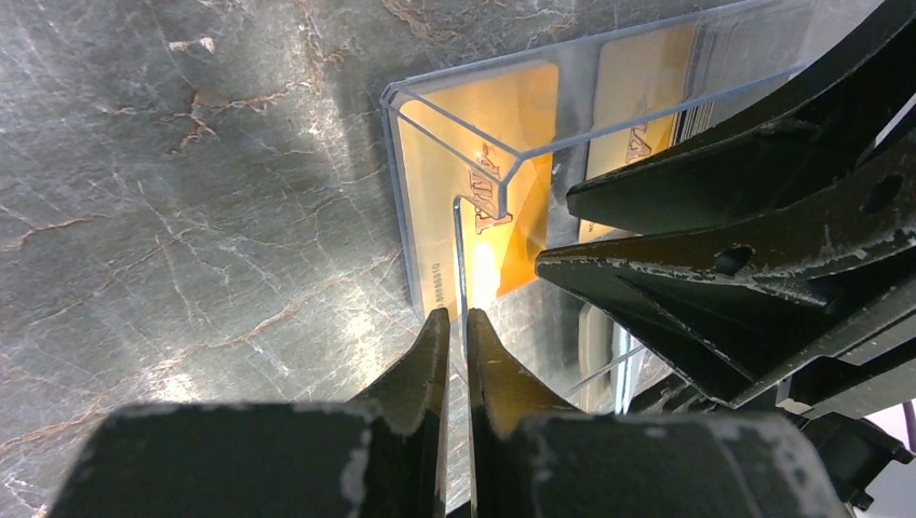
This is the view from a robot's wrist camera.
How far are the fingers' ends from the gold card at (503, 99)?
0.072 meters
